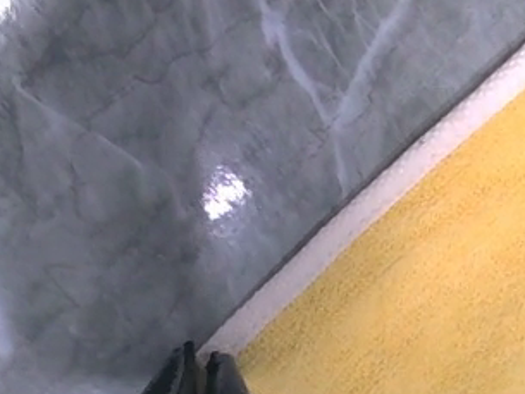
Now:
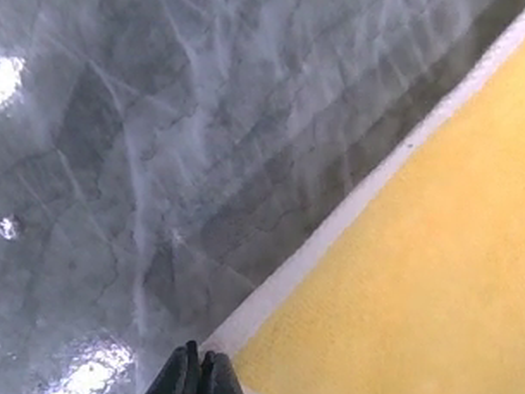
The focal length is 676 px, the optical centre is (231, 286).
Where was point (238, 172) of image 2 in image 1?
out of view
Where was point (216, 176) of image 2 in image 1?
[68, 0]
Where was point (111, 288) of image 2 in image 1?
out of view
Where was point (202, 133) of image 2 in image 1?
out of view
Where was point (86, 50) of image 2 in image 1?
out of view
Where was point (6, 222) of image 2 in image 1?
out of view
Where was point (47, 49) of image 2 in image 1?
out of view
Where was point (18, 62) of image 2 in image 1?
out of view
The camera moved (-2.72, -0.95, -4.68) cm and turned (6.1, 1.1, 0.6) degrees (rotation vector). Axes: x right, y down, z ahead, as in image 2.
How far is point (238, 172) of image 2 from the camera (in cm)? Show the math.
In image 1: out of view, so can't triangulate
Depth ≈ 16.9 cm
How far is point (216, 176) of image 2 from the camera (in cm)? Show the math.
In image 1: (68, 0)
Lens distortion: small
Corrected for the turn = (68, 0) rotated by (-6.1, -1.1, -0.6) degrees = (58, 82)
Shift in x = 58 - 216 = -158 px
Pixels from centre = 58 - 231 = -173 px
Depth = (focal length * move right - pixels from centre * move ahead) / shift = (676 * (-2.72) - (-173) * (-4.68)) / (-158) = (-1838.72 - 809.64) / (-158) = -2648.36 / (-158) = 16.8 cm
